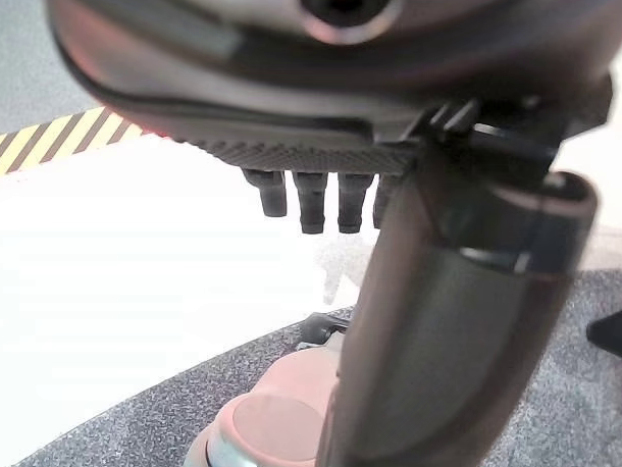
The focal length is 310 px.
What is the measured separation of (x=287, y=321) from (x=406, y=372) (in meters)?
0.488

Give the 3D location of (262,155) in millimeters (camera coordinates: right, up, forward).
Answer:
(-13, 20, 83)

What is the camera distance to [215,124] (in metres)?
0.068

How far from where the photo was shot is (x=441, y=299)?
0.061 meters

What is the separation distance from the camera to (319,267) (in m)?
0.555

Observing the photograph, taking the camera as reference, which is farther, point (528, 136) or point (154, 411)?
point (154, 411)

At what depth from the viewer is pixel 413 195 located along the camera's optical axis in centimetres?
6.6

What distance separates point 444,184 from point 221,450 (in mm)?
192

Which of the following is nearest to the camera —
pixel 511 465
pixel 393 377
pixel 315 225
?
pixel 393 377

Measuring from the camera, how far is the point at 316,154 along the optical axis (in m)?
0.079

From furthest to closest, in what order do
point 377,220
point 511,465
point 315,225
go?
point 511,465
point 315,225
point 377,220

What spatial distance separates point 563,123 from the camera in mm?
58

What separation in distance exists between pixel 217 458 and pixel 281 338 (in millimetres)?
362

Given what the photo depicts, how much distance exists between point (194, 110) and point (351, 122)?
0.104 feet

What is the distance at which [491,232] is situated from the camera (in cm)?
5.4

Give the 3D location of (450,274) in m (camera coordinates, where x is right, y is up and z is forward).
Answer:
(0.028, -0.008, 0.059)

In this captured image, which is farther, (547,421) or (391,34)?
(547,421)

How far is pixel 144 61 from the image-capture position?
0.058m

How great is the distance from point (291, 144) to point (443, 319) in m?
0.052

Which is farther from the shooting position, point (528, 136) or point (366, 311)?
point (366, 311)

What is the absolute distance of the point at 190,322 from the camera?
0.545 meters

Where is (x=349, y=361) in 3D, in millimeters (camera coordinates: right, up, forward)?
(11, -37, 87)

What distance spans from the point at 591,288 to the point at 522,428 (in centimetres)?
27.5
